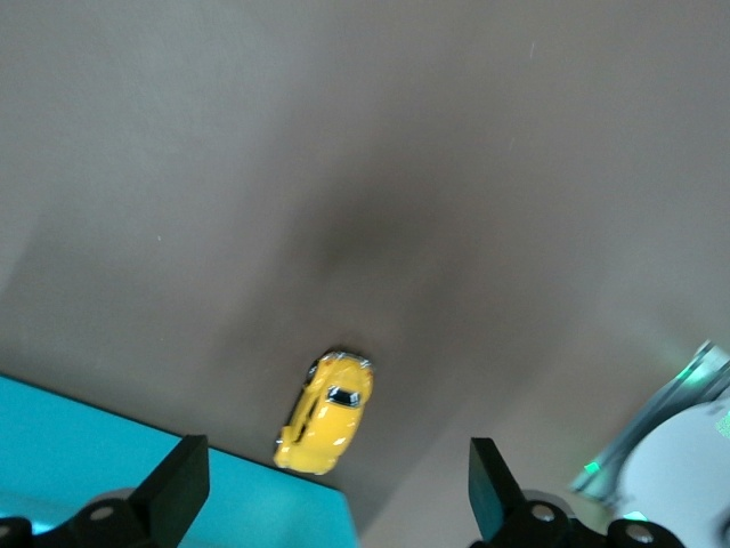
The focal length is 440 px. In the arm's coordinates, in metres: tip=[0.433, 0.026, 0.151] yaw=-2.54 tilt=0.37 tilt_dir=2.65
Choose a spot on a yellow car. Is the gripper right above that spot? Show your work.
Yellow car: pixel (323, 422)
Where the gripper would land: (313, 277)
Offset right in the image ≈ -0.001 m
Offset up in the image ≈ -0.097 m
Image right, in the arm's axes = (cos(yaw), sin(yaw)) = (cos(-2.54), sin(-2.54)) = (-0.824, -0.566)
Image up, in the arm's axes = (-sin(yaw), cos(yaw)) = (0.566, -0.824)
Move = offset right × image right + offset up × image up = -0.001 × (-0.824, -0.566) + (-0.097) × (0.566, -0.824) = (-0.054, 0.080) m
Target = tip + move = (0.433, 0.026) + (-0.054, 0.080) = (0.379, 0.106) m
Length of the move = √((-0.054)² + 0.080²) = 0.097 m
Lined up (within 0.02 m)? 0.097 ≥ 0.02, so no
